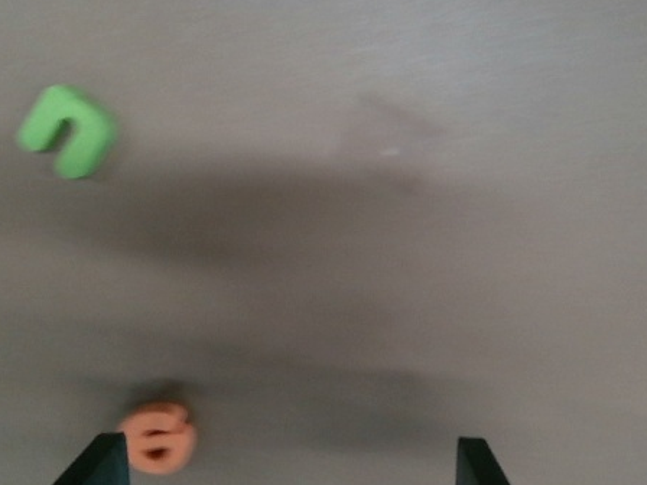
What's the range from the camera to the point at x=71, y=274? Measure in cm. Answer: 19.8 cm
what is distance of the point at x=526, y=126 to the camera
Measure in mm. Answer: 179 mm
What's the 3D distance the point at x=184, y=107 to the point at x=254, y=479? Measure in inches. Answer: 5.5 in
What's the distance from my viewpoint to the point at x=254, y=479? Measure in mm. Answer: 212 mm
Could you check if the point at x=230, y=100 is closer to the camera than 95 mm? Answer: No
